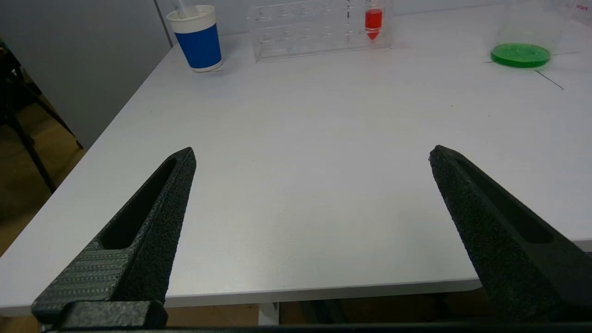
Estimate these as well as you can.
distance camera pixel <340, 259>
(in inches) 9.0 in.
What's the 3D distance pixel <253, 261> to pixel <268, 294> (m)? 0.030 m.
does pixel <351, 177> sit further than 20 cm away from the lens Yes.
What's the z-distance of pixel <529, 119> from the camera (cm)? 31.9 cm.
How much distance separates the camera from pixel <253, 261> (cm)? 23.7 cm.
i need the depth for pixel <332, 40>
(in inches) 20.2 in.
